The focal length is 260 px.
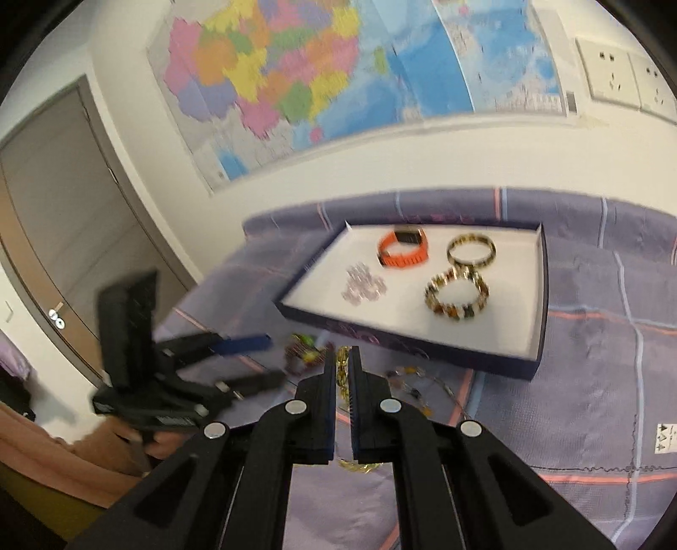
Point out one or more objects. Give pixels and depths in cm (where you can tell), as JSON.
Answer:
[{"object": "tray", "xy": [538, 338], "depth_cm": 16.5}, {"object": "chain", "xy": [344, 380]}, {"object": "door", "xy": [63, 236]}]

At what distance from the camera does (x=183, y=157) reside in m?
0.68

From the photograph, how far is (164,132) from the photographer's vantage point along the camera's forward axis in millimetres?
630

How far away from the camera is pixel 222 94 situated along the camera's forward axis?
0.42 metres

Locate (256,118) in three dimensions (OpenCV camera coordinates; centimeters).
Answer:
(-17.6, -36.9, 43.9)

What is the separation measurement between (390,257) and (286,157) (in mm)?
342

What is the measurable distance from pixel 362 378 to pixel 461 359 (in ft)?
0.41

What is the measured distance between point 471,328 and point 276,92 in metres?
0.50

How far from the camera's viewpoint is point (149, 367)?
167 millimetres

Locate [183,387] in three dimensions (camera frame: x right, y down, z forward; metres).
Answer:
(-0.111, 0.067, 0.152)

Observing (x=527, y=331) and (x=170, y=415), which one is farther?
(x=527, y=331)

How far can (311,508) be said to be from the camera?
0.485 ft

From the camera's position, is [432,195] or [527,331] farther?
[432,195]

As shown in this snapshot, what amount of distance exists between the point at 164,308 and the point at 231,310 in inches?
46.14

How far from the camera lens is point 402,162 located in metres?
0.37

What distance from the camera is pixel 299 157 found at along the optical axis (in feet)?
1.53

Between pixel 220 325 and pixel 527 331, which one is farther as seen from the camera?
pixel 220 325

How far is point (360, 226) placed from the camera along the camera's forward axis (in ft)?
1.32
